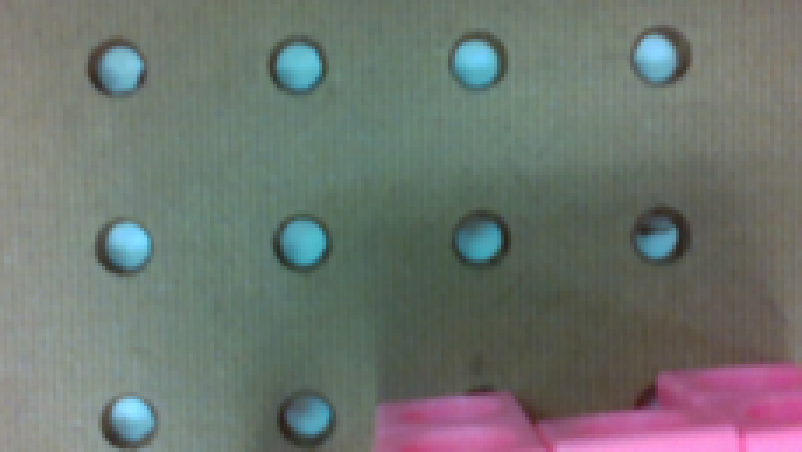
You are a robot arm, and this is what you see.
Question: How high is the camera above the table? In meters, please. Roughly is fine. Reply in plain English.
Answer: The lens's height over the table is 0.15 m.

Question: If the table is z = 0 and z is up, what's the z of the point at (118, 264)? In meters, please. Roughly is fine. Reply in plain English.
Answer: The point at (118, 264) is 0.00 m above the table.

